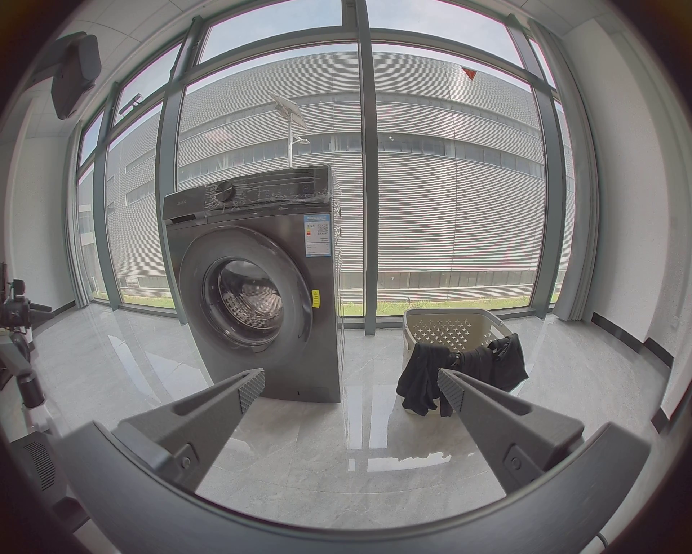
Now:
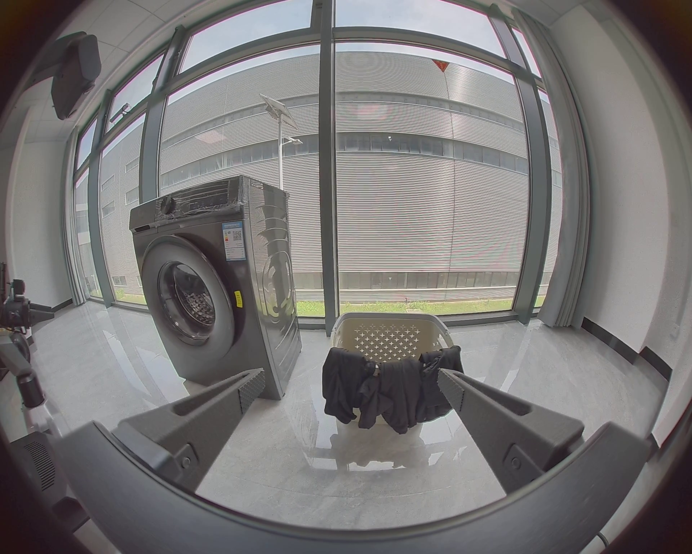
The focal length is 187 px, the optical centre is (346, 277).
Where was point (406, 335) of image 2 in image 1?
[459, 329]
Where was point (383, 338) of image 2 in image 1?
[438, 333]
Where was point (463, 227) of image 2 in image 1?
[490, 228]
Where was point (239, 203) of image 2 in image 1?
[328, 194]
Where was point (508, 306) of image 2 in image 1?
[525, 303]
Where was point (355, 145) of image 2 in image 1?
[394, 147]
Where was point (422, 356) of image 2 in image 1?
[492, 343]
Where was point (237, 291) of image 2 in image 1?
[315, 290]
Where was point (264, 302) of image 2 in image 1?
[337, 302]
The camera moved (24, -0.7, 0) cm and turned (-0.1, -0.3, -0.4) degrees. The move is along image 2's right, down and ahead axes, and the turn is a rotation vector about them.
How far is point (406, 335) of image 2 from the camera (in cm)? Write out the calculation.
Match in image 1: (459, 329)
Lens distortion: too large to triangulate
Depth by eye ≈ 69.8 cm
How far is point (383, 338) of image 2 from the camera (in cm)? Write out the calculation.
Match in image 1: (438, 333)
Lens distortion: too large to triangulate
Depth by eye ≈ 71.6 cm
